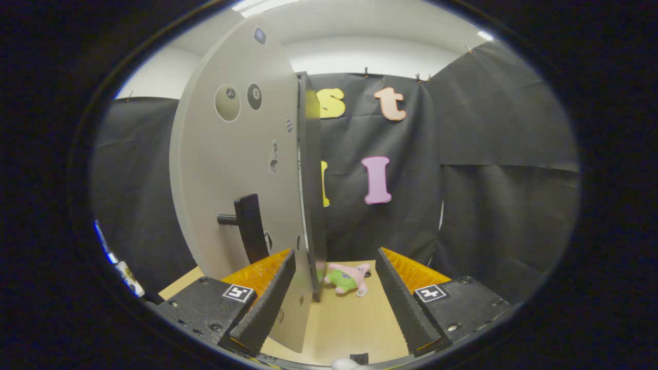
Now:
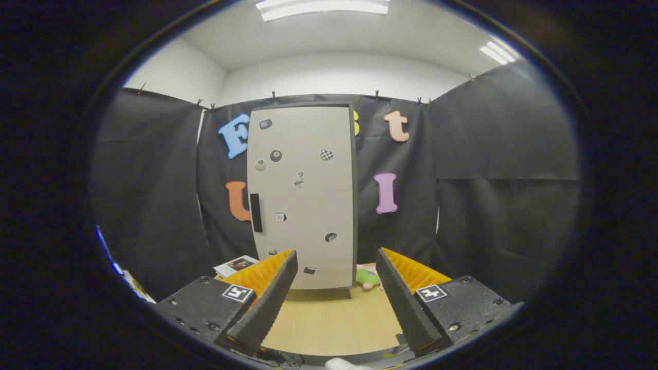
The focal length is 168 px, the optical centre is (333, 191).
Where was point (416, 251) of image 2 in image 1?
[414, 250]
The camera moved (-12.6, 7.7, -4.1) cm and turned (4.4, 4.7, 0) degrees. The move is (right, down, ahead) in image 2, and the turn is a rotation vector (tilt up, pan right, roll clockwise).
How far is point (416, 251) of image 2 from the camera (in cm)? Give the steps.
In image 1: (414, 250)
Lens distortion: too large to triangulate
Depth ≈ 115.6 cm
